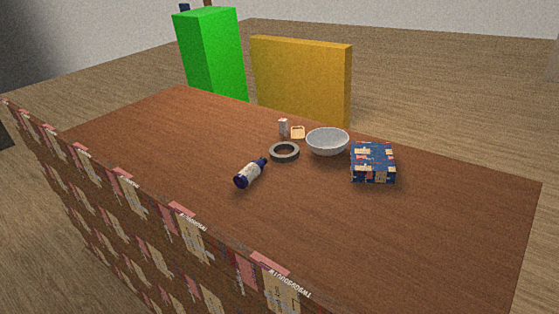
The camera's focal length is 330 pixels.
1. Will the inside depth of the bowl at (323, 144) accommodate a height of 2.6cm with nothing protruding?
Yes.
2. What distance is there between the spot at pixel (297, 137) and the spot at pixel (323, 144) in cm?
11.5
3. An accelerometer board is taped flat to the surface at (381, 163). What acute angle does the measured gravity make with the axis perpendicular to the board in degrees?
0
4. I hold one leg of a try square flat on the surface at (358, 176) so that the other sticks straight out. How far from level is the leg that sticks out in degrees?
0
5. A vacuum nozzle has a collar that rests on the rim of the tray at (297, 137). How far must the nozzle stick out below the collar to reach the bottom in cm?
1.0
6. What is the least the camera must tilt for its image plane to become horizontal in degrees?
57
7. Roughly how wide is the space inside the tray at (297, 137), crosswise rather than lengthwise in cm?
4.3
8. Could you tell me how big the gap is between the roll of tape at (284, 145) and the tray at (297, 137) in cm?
3.7
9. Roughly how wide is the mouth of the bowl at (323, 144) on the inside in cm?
14.5
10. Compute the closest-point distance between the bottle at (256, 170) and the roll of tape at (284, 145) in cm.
3.6
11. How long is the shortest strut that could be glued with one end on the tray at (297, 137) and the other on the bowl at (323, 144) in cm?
4.7
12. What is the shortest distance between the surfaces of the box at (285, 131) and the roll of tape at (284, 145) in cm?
7.8
